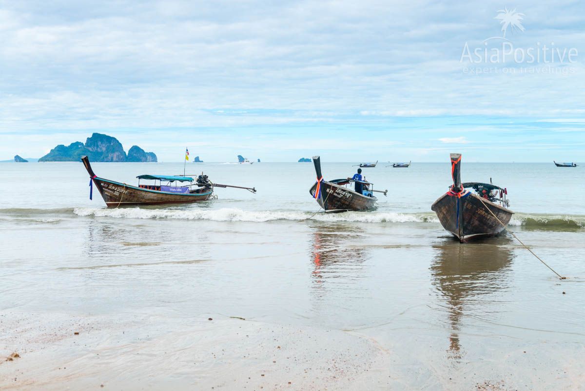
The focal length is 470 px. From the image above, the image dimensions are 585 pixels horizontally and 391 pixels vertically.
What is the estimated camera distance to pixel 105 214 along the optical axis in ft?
78.4

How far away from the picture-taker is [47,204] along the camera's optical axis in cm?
3219

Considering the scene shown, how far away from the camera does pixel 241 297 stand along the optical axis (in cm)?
783

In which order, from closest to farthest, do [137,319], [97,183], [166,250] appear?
[137,319] → [166,250] → [97,183]

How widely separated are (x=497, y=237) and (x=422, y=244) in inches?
119

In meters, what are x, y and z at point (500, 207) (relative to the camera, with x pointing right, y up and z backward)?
(6.79, -0.38, -15.37)

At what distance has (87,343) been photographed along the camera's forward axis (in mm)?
5457

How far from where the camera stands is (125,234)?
666 inches

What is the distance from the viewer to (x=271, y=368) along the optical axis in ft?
15.9

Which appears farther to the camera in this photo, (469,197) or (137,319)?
(469,197)

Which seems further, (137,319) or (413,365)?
(137,319)

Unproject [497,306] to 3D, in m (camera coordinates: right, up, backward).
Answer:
(3.17, -1.72, -7.28)

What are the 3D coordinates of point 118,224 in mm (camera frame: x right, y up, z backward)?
(-7458, -1252, -20141)

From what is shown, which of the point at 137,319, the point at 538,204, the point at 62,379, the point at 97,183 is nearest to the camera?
the point at 62,379

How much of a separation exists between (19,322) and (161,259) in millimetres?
5239

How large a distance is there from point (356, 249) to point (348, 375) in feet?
29.7

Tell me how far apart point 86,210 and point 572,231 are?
74.7ft

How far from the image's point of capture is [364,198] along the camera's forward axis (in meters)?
22.8

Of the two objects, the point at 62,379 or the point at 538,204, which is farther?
the point at 538,204

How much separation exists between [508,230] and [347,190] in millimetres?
6992

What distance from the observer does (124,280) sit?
29.5 ft

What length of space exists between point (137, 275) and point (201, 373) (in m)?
5.30

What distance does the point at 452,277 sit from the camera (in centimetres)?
960
